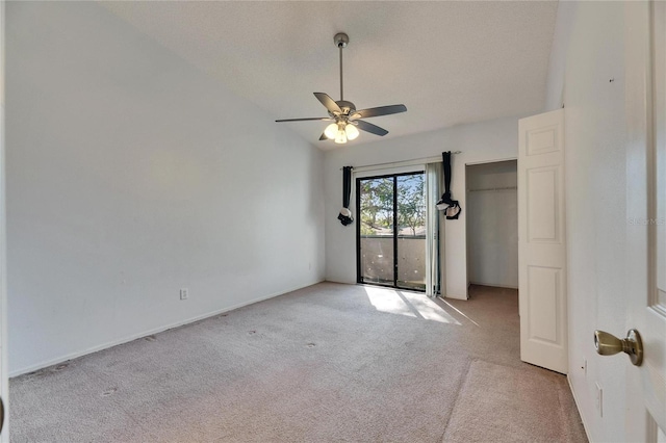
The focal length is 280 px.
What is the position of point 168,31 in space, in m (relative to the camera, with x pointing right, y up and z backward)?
(-1.80, 2.07, -3.05)

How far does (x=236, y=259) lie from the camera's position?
13.4ft

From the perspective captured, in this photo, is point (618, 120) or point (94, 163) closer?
point (618, 120)

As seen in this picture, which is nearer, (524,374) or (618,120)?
(618,120)

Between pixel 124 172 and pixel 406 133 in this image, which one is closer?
pixel 124 172

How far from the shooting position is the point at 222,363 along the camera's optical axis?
2457mm

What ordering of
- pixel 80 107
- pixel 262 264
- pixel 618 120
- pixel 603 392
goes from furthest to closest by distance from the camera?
pixel 262 264 > pixel 80 107 > pixel 603 392 > pixel 618 120

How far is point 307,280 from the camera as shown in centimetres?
542

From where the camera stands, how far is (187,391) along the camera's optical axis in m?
2.05

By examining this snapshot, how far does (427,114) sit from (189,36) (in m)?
3.18

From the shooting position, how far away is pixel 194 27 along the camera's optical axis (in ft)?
9.74

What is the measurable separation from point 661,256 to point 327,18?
302 centimetres

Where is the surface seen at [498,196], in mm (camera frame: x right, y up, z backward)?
(3091, 475, -5215)

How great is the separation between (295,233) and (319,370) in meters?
3.08

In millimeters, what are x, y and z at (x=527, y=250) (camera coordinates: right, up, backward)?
(1610, -237, -2322)

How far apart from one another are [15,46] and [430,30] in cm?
357

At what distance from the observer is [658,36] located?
0.45 meters

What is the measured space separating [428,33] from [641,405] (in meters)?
3.06

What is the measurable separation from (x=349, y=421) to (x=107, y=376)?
78.7 inches

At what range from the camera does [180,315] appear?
134 inches

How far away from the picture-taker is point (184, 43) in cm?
320

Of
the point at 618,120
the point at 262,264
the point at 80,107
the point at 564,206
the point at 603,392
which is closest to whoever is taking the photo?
the point at 618,120

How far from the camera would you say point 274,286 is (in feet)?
15.4
